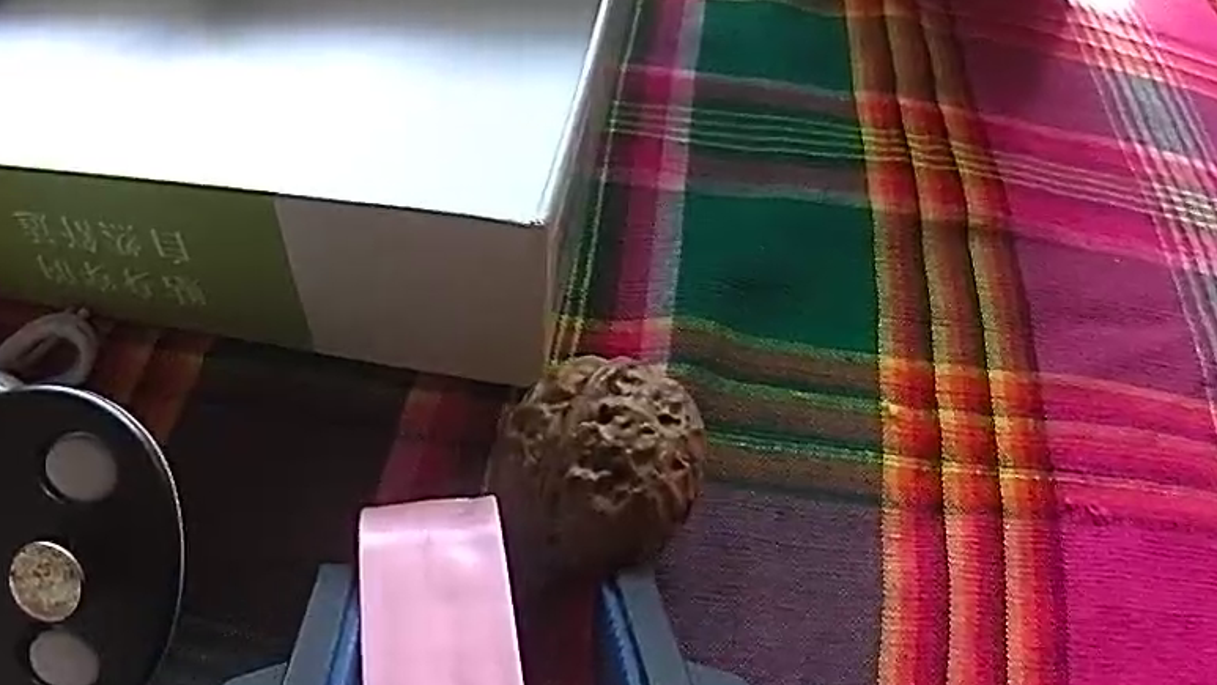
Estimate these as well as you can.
[request] How wide do my fingers need to spread to hold the walnut near column 599, row 457? Answer in a sentence.
[reply] That'd be about 2.8 centimeters.
